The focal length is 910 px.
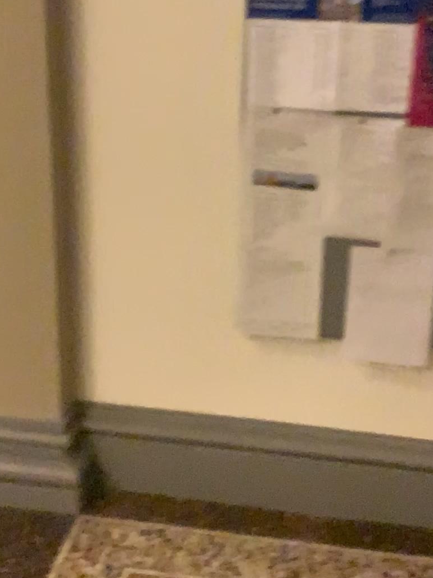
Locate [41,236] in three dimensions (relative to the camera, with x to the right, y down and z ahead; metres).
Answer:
(-0.42, -0.13, 2.20)

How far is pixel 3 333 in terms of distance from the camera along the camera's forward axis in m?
2.32

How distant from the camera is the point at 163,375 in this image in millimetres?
2401

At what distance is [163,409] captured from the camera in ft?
7.96

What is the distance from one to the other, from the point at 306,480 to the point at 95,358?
636 mm

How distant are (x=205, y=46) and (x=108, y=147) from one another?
0.35m

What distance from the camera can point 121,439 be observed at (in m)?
2.45

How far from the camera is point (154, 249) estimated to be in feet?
7.46

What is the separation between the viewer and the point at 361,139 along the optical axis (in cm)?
204

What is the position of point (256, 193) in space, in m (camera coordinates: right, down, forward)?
(0.09, -0.23, 2.15)

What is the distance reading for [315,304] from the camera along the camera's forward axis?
222 centimetres

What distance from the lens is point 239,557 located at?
2.24 m

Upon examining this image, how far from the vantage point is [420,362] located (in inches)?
88.5

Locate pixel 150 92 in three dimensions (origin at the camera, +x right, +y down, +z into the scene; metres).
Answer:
(-0.16, -0.46, 2.12)
